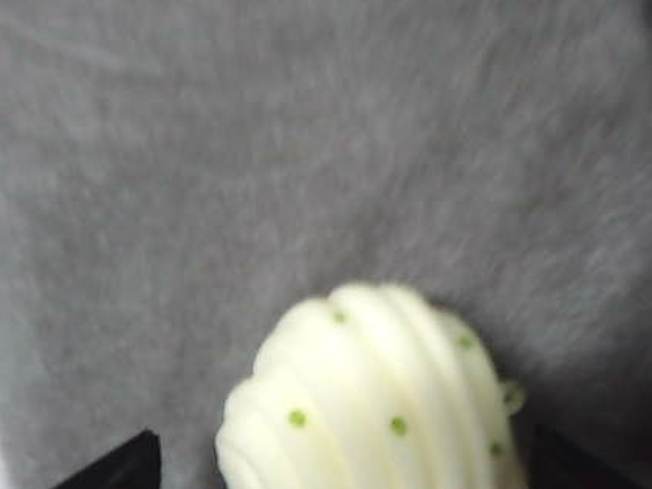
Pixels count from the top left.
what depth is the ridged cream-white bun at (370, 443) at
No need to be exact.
11 centimetres.
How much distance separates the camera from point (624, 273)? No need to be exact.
14 centimetres.
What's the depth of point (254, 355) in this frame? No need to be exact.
14 centimetres.
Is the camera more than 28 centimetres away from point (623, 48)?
No.
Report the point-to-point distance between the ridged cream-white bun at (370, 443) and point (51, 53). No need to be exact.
10 centimetres.
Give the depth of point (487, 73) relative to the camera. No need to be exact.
15 centimetres.
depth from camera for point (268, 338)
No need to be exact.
13 centimetres.
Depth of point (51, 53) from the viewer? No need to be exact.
15 centimetres.
